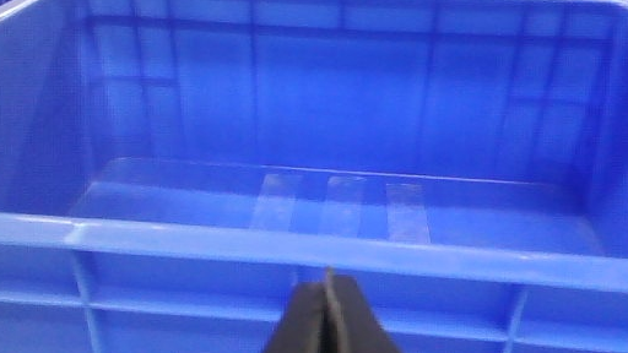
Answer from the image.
**Robot, is the empty box at 293,248 under 6 inches from your finger tips? (Y/N)**
Y.

